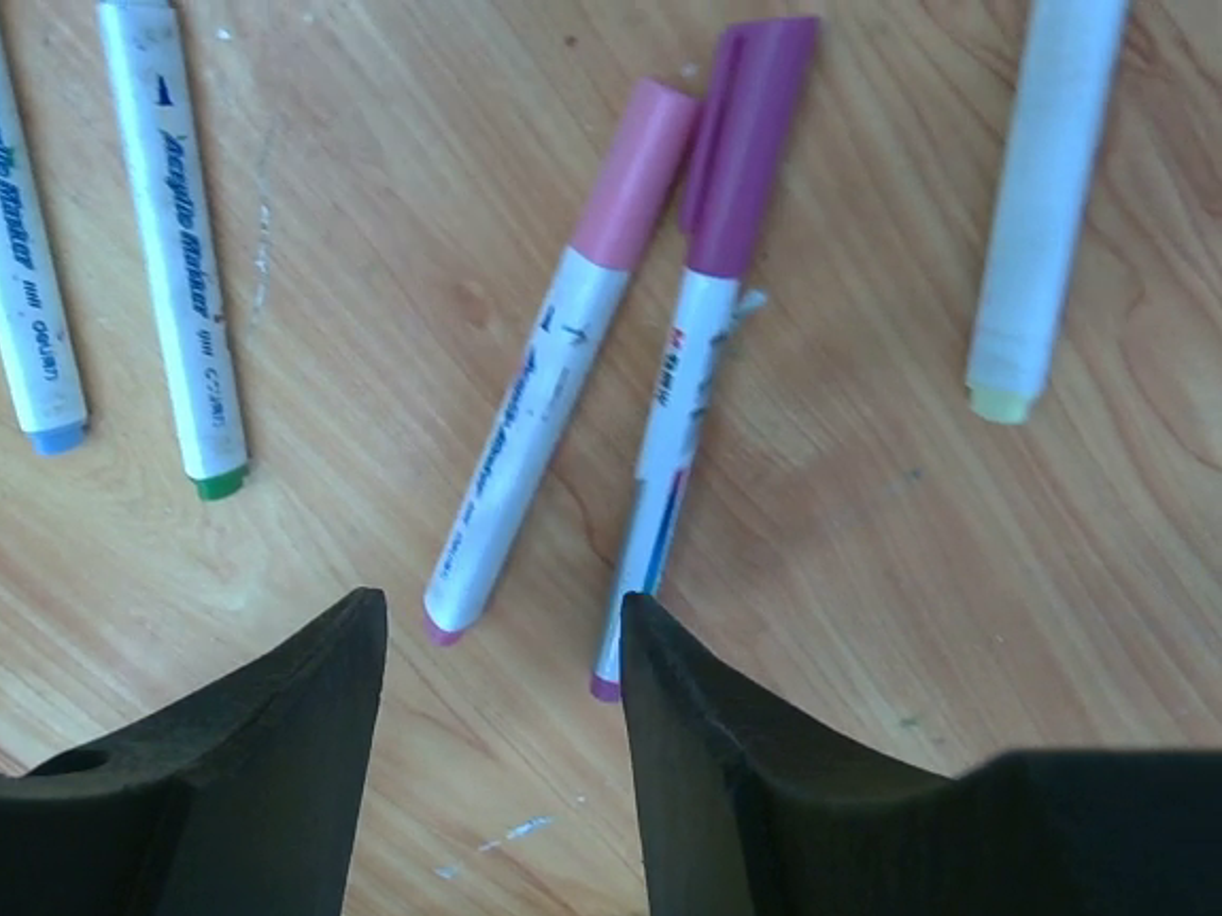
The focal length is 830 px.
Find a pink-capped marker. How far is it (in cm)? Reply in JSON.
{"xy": [600, 256], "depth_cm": 14.5}
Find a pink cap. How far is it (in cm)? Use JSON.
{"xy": [653, 137], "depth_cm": 13.6}
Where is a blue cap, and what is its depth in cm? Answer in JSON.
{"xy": [54, 440], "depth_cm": 17.5}
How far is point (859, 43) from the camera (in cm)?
13.6
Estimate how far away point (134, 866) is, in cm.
5.7
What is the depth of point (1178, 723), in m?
0.191
